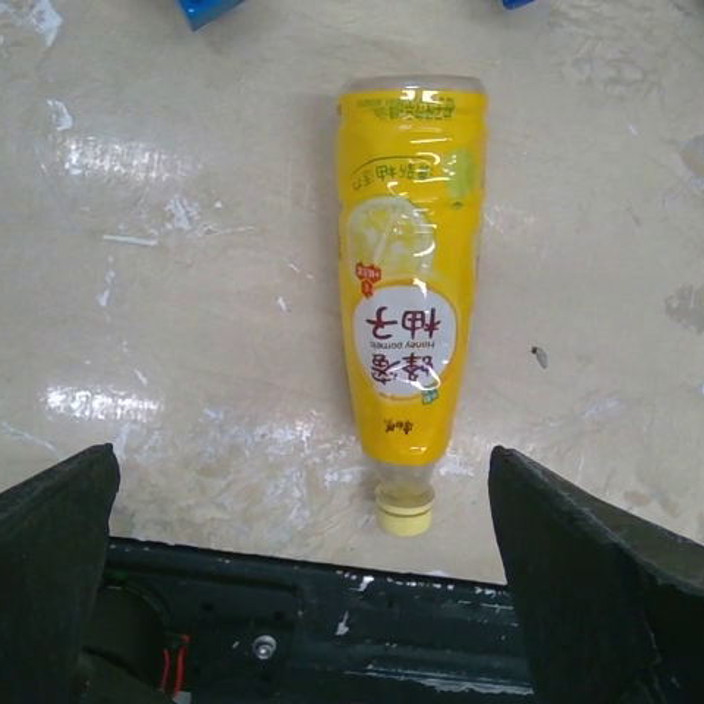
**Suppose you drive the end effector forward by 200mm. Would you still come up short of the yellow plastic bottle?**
no

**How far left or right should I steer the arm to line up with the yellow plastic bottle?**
40mm right

